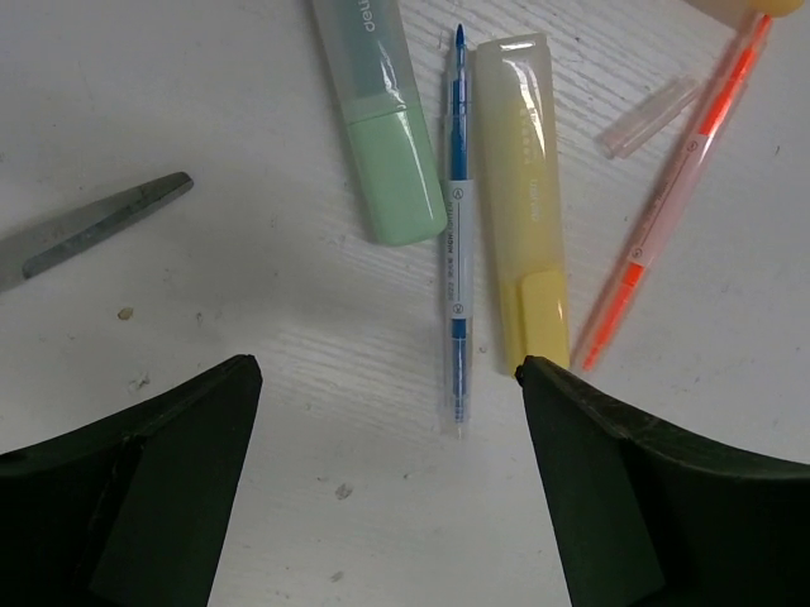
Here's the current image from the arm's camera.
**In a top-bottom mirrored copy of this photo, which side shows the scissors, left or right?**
Left.

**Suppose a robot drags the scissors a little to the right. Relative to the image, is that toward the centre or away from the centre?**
Toward the centre.

